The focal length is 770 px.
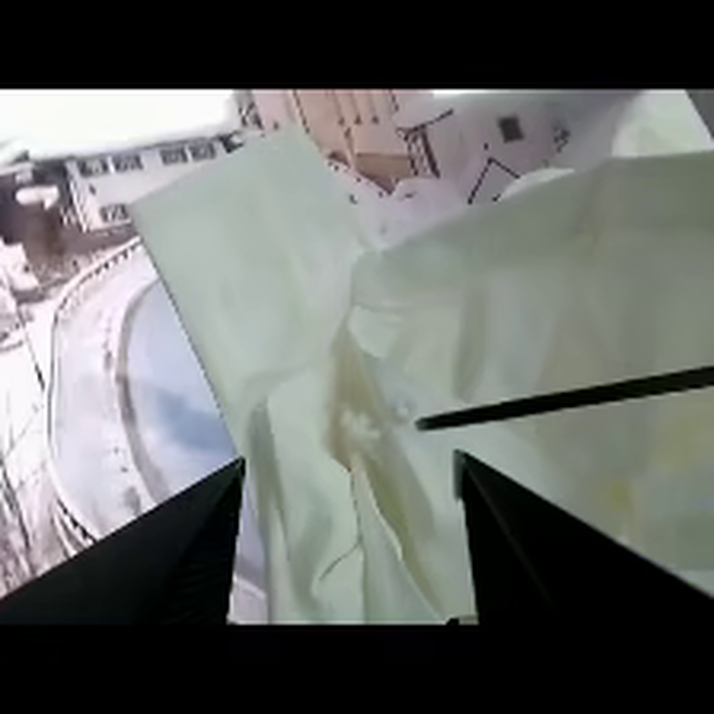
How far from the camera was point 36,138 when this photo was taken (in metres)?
0.326

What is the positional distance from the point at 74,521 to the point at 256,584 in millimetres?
91

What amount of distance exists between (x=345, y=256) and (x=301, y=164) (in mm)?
53

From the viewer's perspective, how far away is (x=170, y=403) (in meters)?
0.347

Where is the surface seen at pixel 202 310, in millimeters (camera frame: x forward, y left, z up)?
(357, 61, 27)

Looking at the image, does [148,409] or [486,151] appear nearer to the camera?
[148,409]

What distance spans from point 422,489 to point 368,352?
0.247 feet

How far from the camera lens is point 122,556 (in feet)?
0.263

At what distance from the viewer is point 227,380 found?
0.360m

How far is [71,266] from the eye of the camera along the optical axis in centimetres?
33.0

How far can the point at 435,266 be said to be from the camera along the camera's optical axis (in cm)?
42.8

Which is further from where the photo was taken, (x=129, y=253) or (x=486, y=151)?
(x=486, y=151)

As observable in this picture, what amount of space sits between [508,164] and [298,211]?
16.3cm

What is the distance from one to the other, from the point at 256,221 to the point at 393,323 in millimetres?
93

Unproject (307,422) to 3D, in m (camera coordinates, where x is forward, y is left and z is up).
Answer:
(0.376, 0.013, -0.026)

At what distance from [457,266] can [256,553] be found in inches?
7.61

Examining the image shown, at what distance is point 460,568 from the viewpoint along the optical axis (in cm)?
38.9

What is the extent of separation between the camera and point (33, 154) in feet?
1.065

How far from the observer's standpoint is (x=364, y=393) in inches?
15.51

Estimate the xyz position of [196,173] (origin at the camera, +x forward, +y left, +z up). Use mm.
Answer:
(362, 65, 93)
